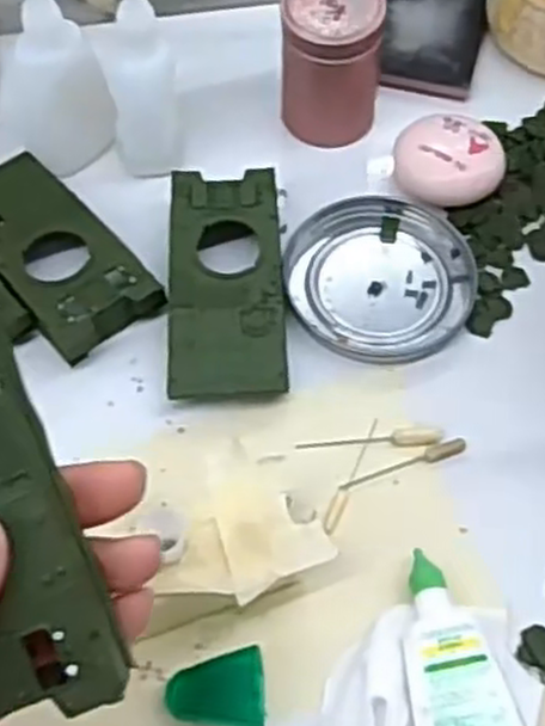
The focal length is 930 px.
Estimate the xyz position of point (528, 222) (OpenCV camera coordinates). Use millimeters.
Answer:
(114, -63, 404)

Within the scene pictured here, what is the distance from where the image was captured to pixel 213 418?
361 millimetres

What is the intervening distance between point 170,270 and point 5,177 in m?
0.096

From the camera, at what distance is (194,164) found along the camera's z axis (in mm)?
422

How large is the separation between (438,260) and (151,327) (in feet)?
0.409

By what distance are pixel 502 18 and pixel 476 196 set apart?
0.344 feet

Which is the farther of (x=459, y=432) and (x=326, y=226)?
(x=326, y=226)

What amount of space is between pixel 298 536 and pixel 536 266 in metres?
0.169

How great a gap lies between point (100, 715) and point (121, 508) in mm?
115

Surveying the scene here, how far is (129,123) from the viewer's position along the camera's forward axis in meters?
0.400

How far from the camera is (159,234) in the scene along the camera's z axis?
1.261 ft

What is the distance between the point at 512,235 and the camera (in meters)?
0.402

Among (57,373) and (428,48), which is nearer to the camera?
(57,373)

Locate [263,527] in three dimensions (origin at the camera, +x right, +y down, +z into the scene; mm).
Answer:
(-2, 51, 306)

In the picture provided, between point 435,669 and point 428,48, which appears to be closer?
point 435,669

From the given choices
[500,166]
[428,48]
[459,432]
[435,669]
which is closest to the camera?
[435,669]

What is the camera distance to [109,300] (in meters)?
0.368

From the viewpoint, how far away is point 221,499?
1.021 ft

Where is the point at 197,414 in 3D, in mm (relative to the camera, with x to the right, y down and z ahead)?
(-28, 19, 362)

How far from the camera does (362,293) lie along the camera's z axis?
390 mm

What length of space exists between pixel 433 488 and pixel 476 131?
163mm

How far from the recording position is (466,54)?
0.454 m

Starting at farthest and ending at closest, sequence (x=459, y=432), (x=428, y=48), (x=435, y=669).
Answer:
(x=428, y=48) → (x=459, y=432) → (x=435, y=669)
